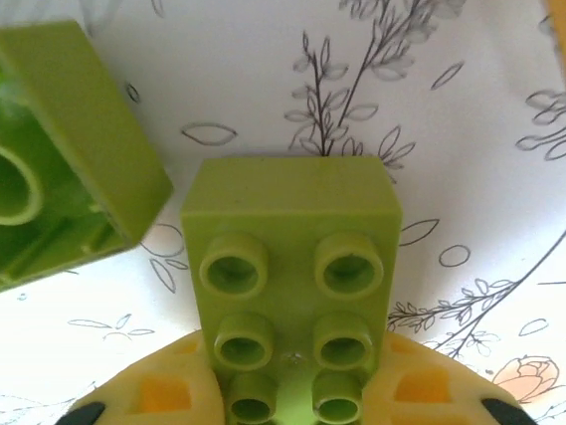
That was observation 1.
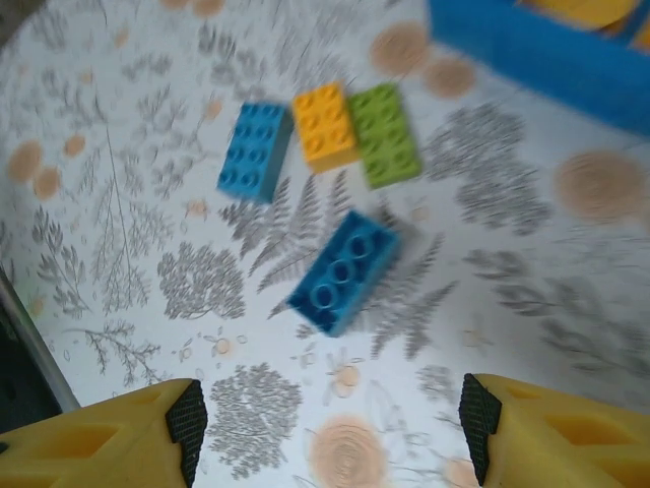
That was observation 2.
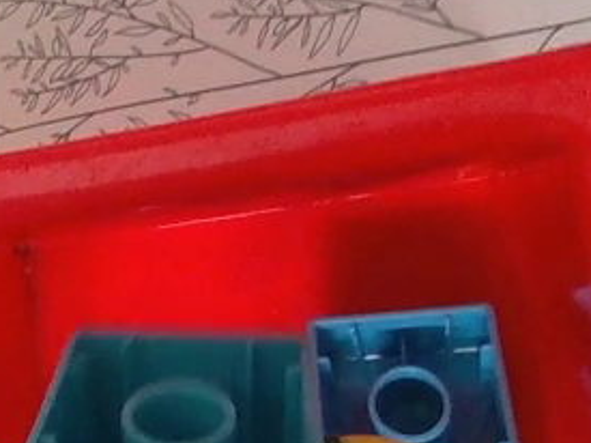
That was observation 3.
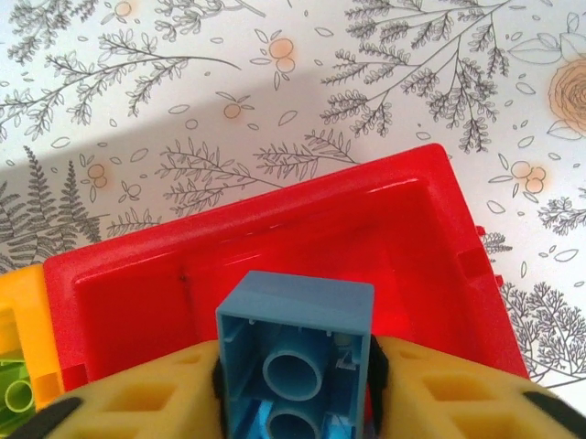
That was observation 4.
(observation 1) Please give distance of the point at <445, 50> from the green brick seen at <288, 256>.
4.2 centimetres.
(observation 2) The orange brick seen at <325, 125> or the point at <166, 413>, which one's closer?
The point at <166, 413>.
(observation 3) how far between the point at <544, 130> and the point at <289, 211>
8.2 centimetres.
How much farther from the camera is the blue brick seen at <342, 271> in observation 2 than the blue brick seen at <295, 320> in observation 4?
14.0 centimetres.
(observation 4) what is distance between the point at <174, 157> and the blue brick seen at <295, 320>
13.9 centimetres.
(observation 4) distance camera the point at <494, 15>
18.5 centimetres.
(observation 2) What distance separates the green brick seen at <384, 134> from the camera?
23.8 centimetres.
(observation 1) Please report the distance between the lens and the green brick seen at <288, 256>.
5.7 centimetres.
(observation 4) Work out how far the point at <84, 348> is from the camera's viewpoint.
9.7 centimetres.
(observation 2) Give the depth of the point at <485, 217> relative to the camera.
21.8 centimetres.
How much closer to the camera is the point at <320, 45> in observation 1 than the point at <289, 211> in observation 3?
11.0 centimetres.
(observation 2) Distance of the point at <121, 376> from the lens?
26.1 centimetres.
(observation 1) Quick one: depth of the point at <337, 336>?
6.2 centimetres.
